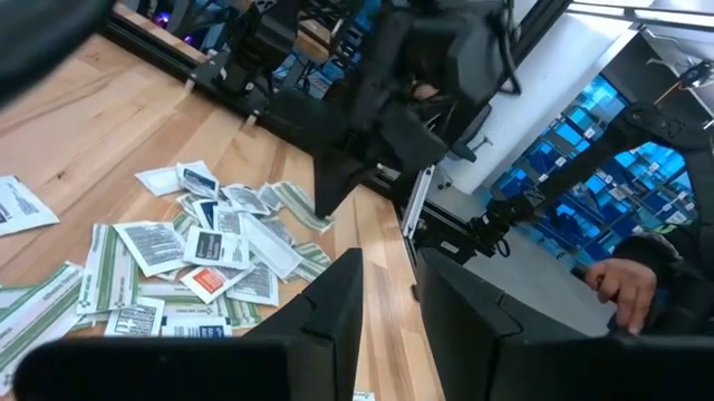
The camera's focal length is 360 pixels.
Quick check: how far is the point at (326, 203) from the point at (517, 117)? (in centimetres) No need to be exact. Write numbers in words. -> Four hundred twenty-four centimetres
From where this photo was taken, how far away is the point at (196, 189)? (in centimetres) No need to be exact. Write numbers in words. -> Thirty-nine centimetres
How far does the camera sit from the point at (380, 255)? (in centimetres) No need to be exact. Write numbers in words. -> Fifty-three centimetres
How far from the camera would you say the point at (517, 117) is? (in centimetres) No need to be exact. Write numbers in words. -> Four hundred six centimetres
The point at (442, 52) and the point at (105, 87): which is further from the camera? -> The point at (105, 87)
